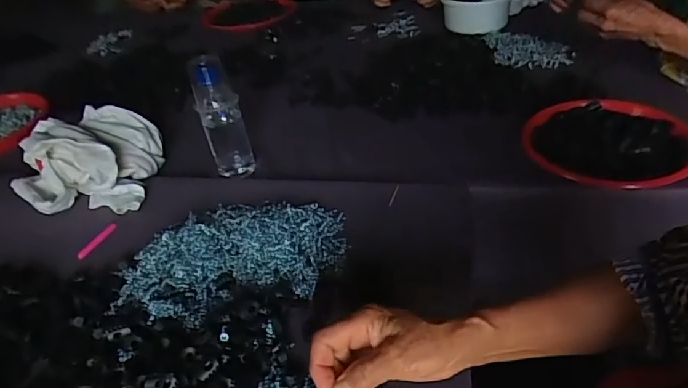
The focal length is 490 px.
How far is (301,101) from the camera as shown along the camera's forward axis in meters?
0.975

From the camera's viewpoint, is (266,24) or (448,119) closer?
(448,119)

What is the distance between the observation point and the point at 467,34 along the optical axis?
1116 millimetres

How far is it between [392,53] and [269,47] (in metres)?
0.367

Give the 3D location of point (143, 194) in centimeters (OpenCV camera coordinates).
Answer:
(-29.1, 0.2, 71.9)

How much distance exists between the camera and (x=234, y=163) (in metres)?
0.786

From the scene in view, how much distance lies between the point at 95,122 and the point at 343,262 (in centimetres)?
49.2

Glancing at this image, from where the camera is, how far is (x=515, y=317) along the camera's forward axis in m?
0.377

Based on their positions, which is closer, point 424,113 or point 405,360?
point 405,360

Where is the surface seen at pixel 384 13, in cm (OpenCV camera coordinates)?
(10.6, -47.0, 128.2)

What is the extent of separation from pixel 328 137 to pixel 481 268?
343mm

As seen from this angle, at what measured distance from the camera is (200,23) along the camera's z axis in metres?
1.305

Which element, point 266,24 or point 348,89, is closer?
point 348,89

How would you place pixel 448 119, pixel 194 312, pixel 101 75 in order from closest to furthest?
1. pixel 194 312
2. pixel 448 119
3. pixel 101 75

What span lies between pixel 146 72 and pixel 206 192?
537 mm

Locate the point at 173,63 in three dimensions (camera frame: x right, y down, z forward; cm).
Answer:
(-38.2, -29.1, 111.6)

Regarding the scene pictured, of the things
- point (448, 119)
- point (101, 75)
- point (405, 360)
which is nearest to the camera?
point (405, 360)

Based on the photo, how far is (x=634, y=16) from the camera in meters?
0.731

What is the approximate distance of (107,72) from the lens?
1.144 metres

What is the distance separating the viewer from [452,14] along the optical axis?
112.7 centimetres

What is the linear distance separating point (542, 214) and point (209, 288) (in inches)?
17.74

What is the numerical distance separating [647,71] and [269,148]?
2.261 ft

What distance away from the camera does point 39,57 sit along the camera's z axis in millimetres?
1263
